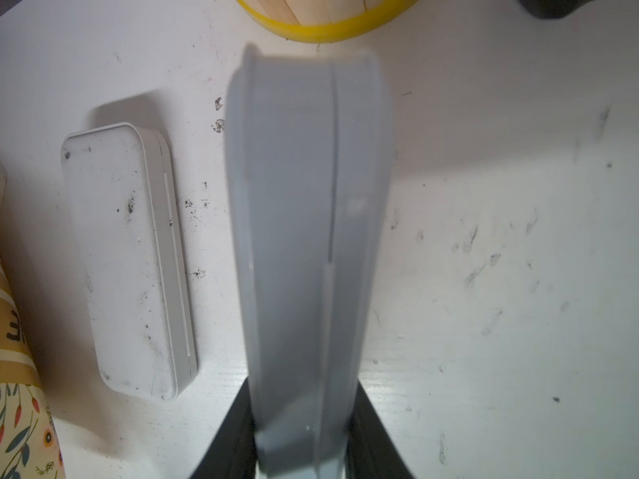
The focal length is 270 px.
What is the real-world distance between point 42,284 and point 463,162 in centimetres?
40.3

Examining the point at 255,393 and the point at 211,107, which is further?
the point at 211,107

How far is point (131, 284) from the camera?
19.3 cm

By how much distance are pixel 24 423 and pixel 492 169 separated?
408mm

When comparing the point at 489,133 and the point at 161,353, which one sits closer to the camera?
the point at 489,133

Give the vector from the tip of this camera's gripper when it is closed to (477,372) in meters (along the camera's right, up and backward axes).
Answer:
(0.101, -0.025, -0.074)

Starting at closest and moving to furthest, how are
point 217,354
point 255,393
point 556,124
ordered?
point 255,393 → point 556,124 → point 217,354

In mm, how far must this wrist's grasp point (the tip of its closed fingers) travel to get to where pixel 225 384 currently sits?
159

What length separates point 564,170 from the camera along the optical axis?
142mm

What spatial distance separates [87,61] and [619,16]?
1.108 ft

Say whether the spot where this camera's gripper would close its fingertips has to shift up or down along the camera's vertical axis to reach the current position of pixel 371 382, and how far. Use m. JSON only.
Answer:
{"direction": "down", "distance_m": 0.042}

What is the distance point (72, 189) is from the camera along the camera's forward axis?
19.5 cm

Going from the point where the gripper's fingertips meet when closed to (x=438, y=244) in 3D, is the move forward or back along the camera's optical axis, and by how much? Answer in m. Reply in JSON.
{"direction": "forward", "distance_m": 0.068}

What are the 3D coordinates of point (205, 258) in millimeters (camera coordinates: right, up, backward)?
(-92, -14, -207)

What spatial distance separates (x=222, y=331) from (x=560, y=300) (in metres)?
0.218

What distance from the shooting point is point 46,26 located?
213 millimetres

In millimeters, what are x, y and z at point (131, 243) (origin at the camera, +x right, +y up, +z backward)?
(-138, -2, -187)

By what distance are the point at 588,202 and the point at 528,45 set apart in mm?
78

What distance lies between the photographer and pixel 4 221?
0.884 feet

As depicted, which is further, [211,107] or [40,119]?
[40,119]

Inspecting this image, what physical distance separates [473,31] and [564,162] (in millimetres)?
76

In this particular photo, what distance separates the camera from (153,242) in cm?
18.2

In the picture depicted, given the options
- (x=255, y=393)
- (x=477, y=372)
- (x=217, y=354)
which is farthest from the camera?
(x=217, y=354)

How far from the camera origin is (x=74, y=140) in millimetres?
188

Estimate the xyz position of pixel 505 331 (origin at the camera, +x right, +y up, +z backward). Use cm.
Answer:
(10.5, -4.9, -16.2)

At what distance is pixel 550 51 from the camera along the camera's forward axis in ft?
0.445

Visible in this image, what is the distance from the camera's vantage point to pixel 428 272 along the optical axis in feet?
0.549
